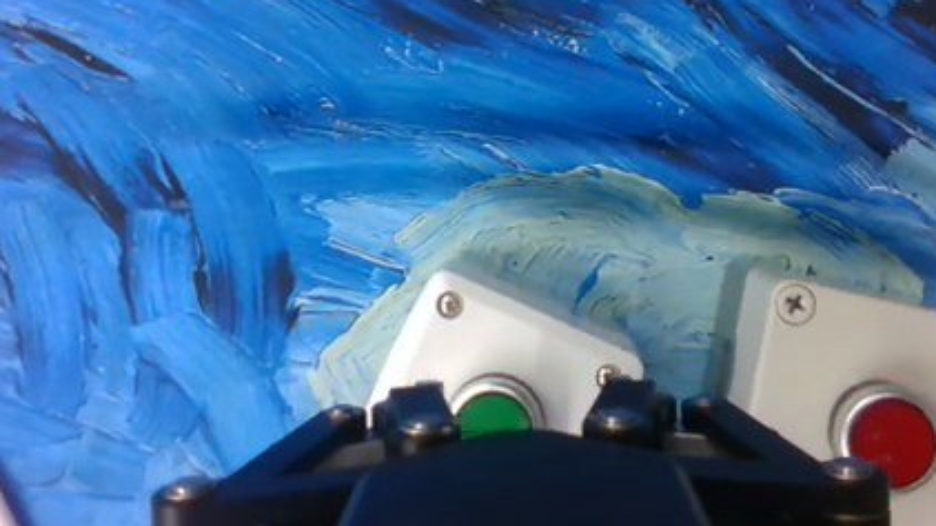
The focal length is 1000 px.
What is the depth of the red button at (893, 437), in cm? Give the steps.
Real span ≈ 2.4 cm
Edge pixels: (858, 411), (933, 466)
Span in the image = √((933 - 858)² + (466 - 411)²) = 93 px
Depth = focal length × real span / span in the image = 1000 × 2.4 / 93 = 25.8 cm
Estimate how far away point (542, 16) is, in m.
0.37
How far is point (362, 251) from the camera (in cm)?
36.4
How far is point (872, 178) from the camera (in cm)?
36.1
